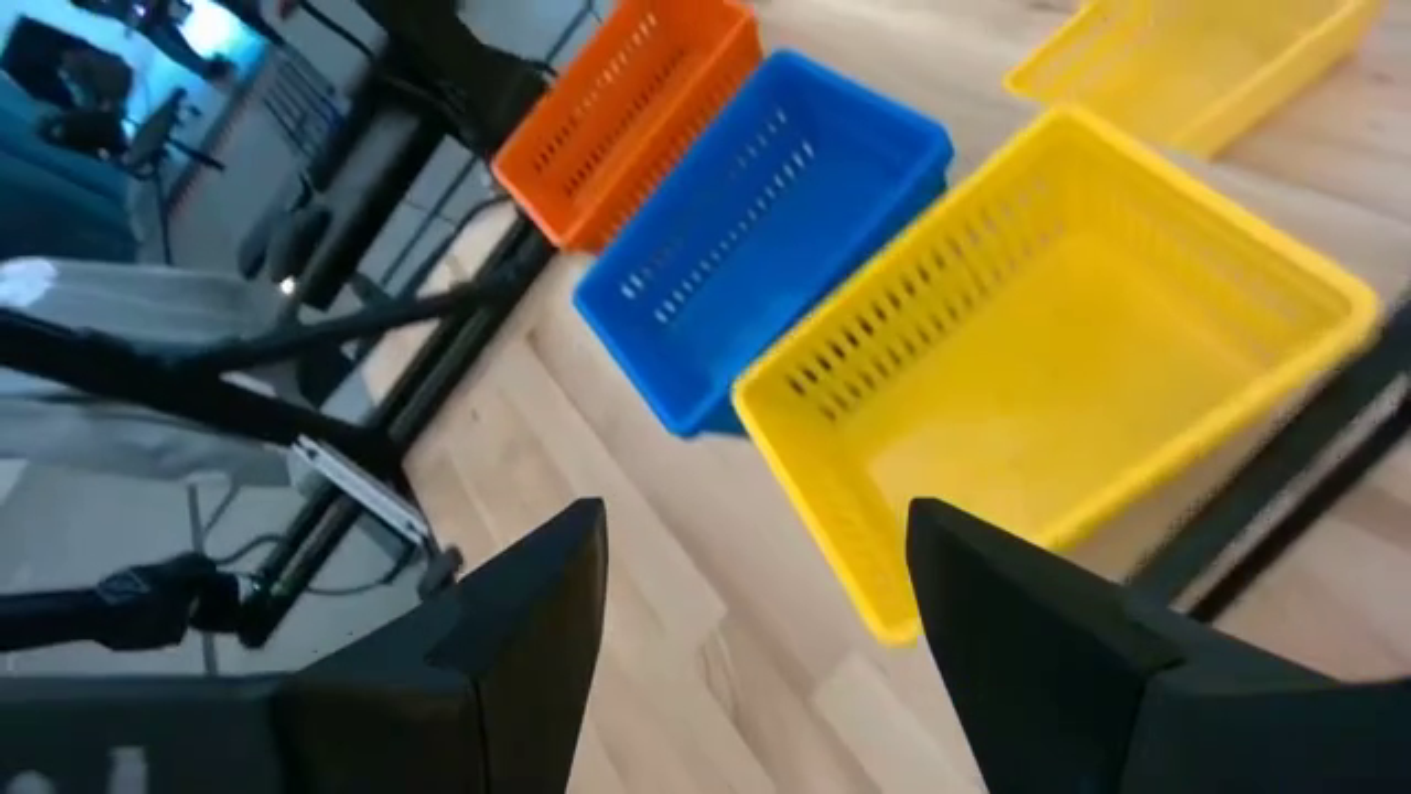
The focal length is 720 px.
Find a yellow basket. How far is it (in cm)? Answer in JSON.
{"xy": [1085, 320], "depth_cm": 26.0}
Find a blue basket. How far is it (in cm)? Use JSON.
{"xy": [810, 173], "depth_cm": 35.9}
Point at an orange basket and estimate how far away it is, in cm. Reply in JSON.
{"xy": [644, 89], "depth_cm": 44.2}
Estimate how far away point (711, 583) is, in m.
0.500
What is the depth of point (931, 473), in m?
0.276
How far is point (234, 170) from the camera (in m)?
3.320
